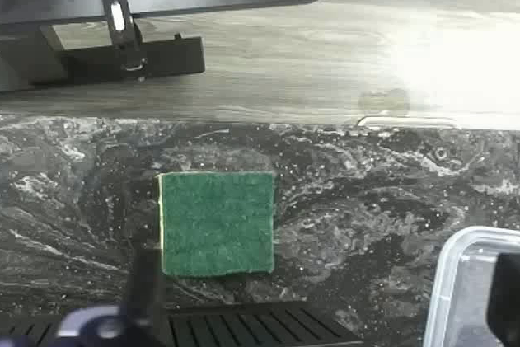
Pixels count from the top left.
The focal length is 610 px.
required jaw opening for the green sponge seen at (217, 205) (cm): 8.0
sensor-to-green sponge seen at (217, 205) distance (cm): 42.9
